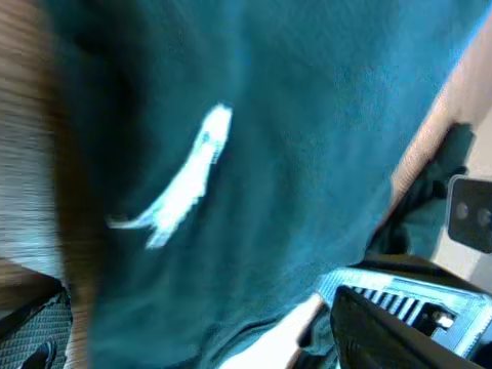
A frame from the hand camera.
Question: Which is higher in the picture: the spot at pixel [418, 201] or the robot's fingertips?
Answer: the spot at pixel [418, 201]

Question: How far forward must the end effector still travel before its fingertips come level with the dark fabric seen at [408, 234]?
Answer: roughly 26.6 centimetres

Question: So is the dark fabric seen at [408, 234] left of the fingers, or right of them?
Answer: right

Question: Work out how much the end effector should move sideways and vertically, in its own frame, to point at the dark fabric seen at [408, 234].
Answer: 25.2 centimetres to the right, 15.9 centimetres down

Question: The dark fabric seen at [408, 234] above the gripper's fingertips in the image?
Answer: yes

